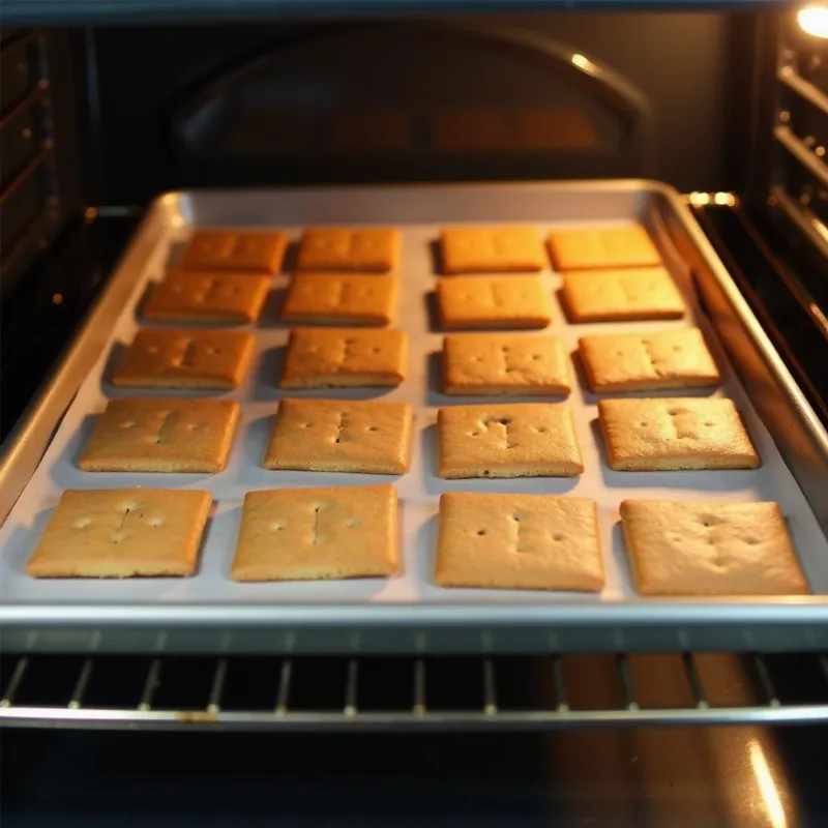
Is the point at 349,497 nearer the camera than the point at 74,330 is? Yes
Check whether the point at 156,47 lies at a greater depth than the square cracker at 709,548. Yes
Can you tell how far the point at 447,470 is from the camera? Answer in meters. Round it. Approx. 0.67 m
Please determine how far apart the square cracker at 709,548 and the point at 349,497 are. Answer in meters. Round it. Approx. 0.14 m
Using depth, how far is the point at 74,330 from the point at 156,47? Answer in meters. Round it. Approx. 0.18 m
